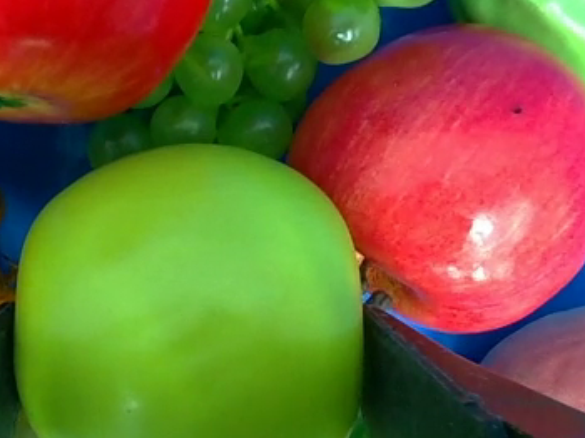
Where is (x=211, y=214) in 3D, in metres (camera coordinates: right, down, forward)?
(-0.015, -0.001, 0.115)

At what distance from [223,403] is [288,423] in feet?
0.043

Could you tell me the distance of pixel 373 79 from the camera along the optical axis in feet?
0.520

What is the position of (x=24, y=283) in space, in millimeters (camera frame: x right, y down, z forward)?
(-50, 12, 116)

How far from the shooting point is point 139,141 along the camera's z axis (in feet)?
0.561

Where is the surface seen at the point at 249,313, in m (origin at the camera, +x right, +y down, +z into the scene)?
(-0.007, 0.016, 0.111)

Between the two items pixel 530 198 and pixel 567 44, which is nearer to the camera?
pixel 530 198

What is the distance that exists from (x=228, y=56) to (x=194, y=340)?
8.4 cm

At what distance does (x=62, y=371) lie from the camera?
0.359 feet

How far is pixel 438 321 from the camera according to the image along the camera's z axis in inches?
6.96

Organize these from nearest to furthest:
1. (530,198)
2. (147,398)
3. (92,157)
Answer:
(147,398)
(530,198)
(92,157)

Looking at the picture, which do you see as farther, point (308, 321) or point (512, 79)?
point (512, 79)

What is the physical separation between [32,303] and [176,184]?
0.112ft

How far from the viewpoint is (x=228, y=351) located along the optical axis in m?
0.109

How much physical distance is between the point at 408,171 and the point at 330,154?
1.9 cm

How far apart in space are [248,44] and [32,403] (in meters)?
0.106

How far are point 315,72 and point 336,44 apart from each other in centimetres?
1.6

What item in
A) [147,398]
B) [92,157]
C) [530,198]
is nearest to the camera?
[147,398]

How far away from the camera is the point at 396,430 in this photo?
121 millimetres

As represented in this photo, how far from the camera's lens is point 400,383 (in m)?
0.120

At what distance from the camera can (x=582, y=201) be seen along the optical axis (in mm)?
156

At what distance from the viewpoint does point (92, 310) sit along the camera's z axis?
10.8 cm
